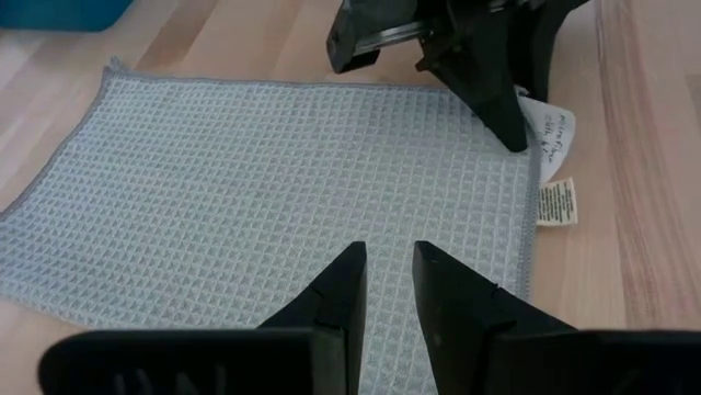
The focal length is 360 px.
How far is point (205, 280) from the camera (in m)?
0.206
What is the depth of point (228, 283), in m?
0.202
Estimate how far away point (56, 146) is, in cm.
28.6
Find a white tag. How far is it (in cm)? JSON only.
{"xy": [558, 204], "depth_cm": 19.2}
